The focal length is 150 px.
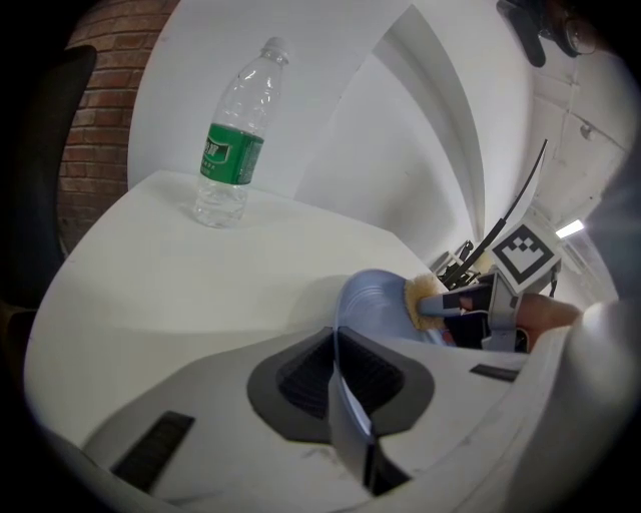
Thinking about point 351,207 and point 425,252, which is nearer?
point 351,207

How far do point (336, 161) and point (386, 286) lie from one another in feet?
1.809

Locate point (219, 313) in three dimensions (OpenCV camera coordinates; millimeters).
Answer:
(-90, 51, 108)

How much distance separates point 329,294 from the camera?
0.628 feet

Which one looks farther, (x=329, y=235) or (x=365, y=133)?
(x=365, y=133)

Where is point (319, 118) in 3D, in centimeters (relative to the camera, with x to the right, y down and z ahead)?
(-1.2, -29.9, 26.8)

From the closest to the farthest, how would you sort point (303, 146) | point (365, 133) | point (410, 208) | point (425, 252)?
point (303, 146) → point (365, 133) → point (410, 208) → point (425, 252)

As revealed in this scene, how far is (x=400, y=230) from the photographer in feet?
3.560

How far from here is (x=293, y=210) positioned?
0.338m

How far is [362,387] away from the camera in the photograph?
0.231ft

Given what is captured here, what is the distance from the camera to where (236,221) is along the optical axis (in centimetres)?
20.1

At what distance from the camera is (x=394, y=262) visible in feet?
1.329

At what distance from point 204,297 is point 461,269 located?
1029mm

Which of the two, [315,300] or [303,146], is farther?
[303,146]

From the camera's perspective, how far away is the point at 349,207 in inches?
29.32

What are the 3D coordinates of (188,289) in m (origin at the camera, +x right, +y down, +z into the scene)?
(-0.123, 0.032, 0.106)

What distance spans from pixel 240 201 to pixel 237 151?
0.227 feet

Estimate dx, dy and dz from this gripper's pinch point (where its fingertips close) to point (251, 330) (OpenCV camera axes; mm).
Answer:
(-71, 12, 3)

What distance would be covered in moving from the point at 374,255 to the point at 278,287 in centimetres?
26.8

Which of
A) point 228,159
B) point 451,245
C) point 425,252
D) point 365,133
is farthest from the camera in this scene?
point 451,245

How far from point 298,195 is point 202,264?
0.527 m

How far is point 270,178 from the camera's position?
326 millimetres

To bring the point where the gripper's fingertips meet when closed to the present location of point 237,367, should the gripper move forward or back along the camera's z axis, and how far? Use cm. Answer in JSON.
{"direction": "back", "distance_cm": 2.4}

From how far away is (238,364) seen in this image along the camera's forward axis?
88mm

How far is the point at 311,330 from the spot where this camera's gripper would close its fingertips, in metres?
0.044

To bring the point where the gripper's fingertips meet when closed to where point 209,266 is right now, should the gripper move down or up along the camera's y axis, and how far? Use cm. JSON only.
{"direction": "up", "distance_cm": 4.1}

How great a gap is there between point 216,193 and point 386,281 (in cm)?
24.1
